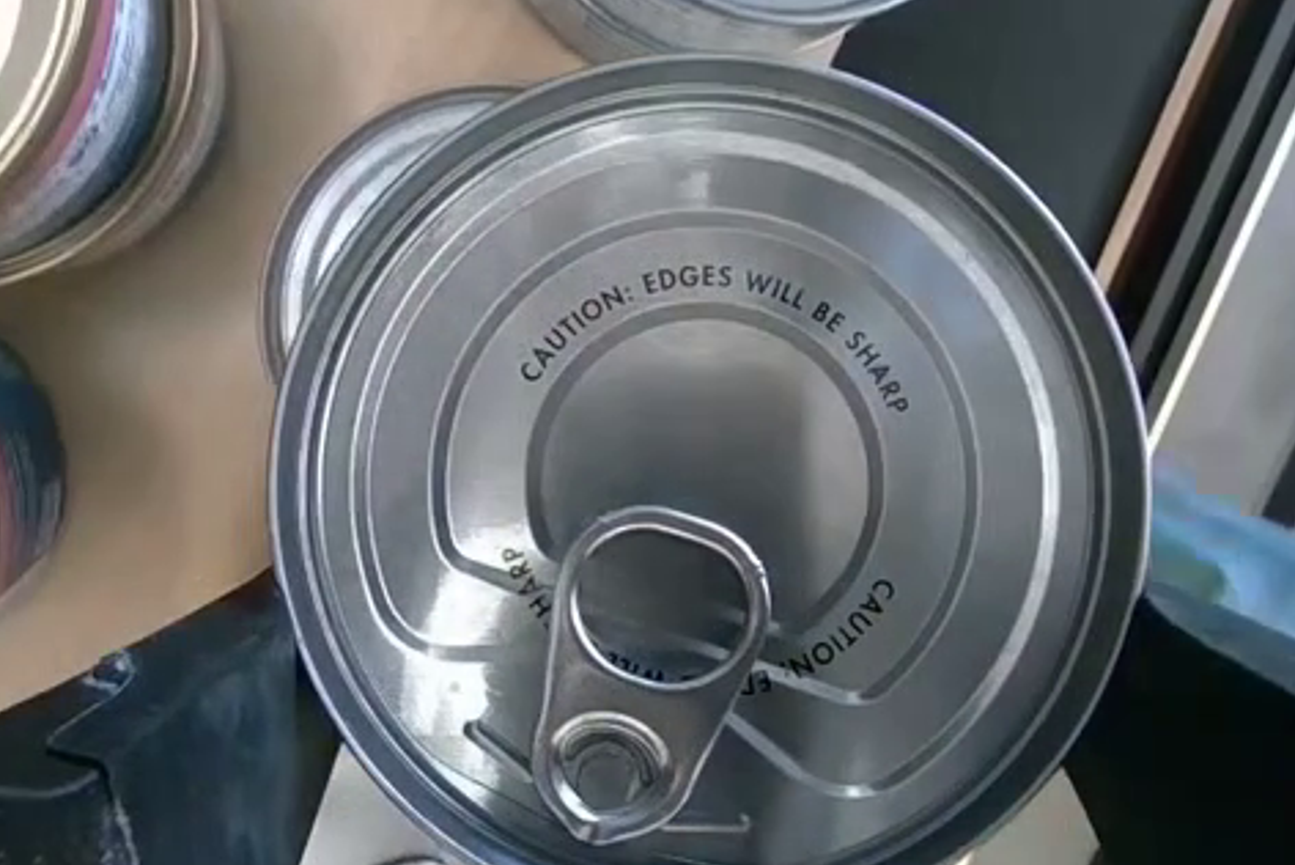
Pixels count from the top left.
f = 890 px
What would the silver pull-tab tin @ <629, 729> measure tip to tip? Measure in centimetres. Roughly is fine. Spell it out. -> three centimetres
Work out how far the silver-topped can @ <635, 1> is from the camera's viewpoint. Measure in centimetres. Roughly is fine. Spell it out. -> fifteen centimetres
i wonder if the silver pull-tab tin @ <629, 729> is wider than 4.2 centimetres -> nope
